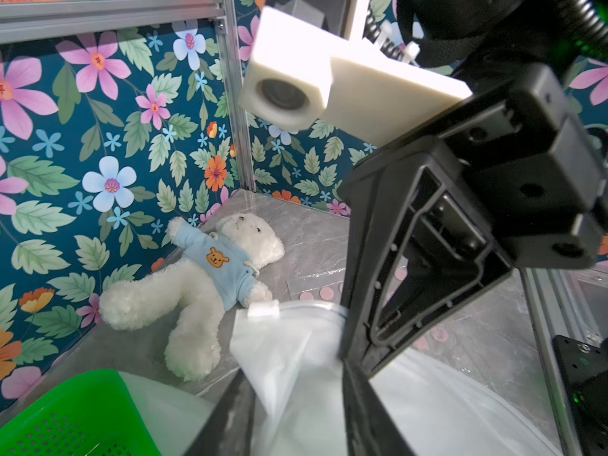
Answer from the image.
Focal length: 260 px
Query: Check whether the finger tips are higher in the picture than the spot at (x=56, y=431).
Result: Yes.
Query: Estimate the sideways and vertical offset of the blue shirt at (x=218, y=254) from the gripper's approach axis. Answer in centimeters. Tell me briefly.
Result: The gripper should go 14.8 centimeters left and 14.9 centimeters down.
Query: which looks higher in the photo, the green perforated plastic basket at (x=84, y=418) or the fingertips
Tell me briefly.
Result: In the photo, the fingertips appear higher than the green perforated plastic basket at (x=84, y=418).
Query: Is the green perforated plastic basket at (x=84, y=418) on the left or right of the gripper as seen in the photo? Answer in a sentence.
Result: Horizontally, the green perforated plastic basket at (x=84, y=418) is offset from the gripper to the left.
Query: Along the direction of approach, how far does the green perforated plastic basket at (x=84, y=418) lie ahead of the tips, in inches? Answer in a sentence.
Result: The remaining forward travel before the fingers are even with the green perforated plastic basket at (x=84, y=418) is 4.4 inches.
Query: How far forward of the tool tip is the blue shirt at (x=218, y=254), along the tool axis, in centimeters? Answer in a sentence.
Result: The gripper's remaining advance to be level with the blue shirt at (x=218, y=254) is 31.7 centimeters.
